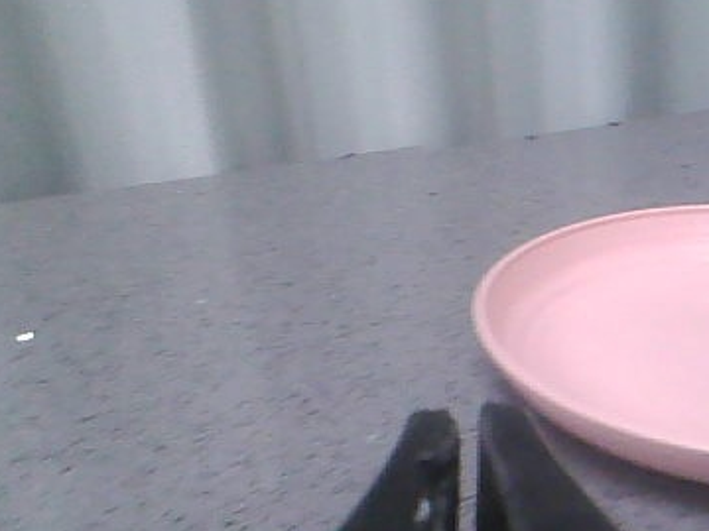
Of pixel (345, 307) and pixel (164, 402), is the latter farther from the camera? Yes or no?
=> No.
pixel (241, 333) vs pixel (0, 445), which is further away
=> I'd go with pixel (241, 333).
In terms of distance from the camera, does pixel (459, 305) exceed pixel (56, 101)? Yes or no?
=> No.
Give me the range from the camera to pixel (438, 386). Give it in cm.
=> 35.7 centimeters or so.
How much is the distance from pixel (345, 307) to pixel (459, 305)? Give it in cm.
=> Roughly 5.1 centimeters in a straight line.
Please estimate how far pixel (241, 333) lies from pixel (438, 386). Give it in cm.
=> 10.0 centimeters or so.
